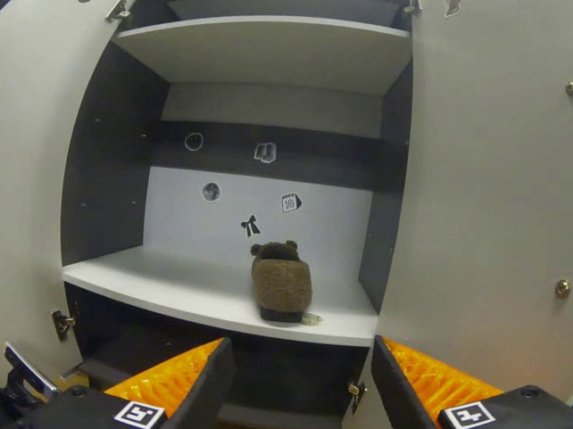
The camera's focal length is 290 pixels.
How much jaw opening does the plush require (inches)? Format: JSON
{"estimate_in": 3}
How far into the scene is the plush, counting from the camera (inches)? Format: JSON
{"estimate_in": 13}
